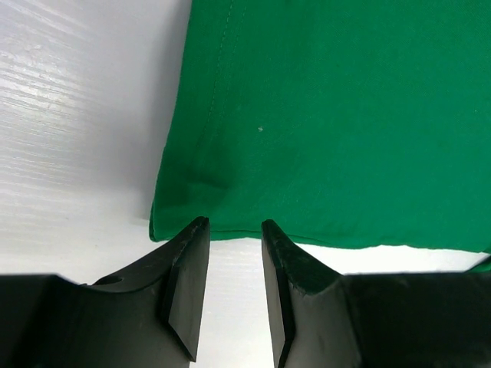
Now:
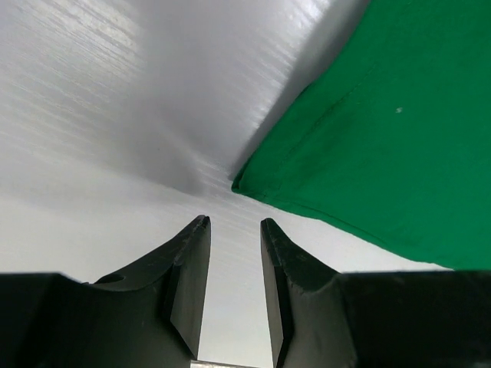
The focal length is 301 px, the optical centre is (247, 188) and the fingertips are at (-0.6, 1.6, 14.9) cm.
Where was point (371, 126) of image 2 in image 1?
[244, 147]
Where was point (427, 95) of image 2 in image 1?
[280, 109]
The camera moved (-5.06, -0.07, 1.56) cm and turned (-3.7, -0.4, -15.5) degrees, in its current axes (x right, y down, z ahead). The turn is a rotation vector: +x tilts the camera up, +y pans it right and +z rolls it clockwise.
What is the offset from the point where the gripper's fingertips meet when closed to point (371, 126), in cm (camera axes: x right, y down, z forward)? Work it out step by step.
Match in image 1: (244, 147)
Lens distortion: small
With the camera's turn undone = (244, 147) rotated by (3.7, 0.4, 15.5) degrees = (260, 128)
Parallax in x = 260 - 371 = -111 px
Pixels from centre = 260 - 247 = 13 px
Depth = (focal length * move right - pixels from centre * move ahead) / parallax = (301 * (-5.06) - 13 * 1.56) / (-111) = (-1523.06 - 20.28) / (-111) = -1543.34 / (-111) = 13.9 cm
Right of the camera = (x - centre x) * depth / focal length = (371 - 247) * 13.9 / 301 = 5.7 cm
Down from the camera = (y - centre y) * depth / focal length = (126 - 188) * 13.9 / 301 = -2.9 cm
Offset = (right, down, depth) - fingertips = (5.7, -2.9, 13.9) - (-0.6, 1.6, 14.9) = (6.3, -4.5, -1.0) cm
Between the fingers? no
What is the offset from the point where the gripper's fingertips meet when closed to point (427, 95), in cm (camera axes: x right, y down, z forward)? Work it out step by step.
Match in image 1: (280, 109)
Lens distortion: small
With the camera's turn undone = (280, 109) rotated by (3.7, 0.4, 15.5) degrees = (306, 100)
Parallax in x = 306 - 427 = -121 px
Pixels from centre = 306 - 247 = 59 px
Depth = (focal length * move right - pixels from centre * move ahead) / parallax = (301 * (-5.06) - 59 * 1.56) / (-121) = (-1523.06 - 92.04) / (-121) = -1615.1 / (-121) = 13.3 cm
Right of the camera ~ 8.1 cm
Down from the camera ~ -4.2 cm
Offset = (right, down, depth) - fingertips = (8.1, -4.2, 13.3) - (-0.6, 1.6, 14.9) = (8.7, -5.8, -1.6) cm
Between the fingers? no
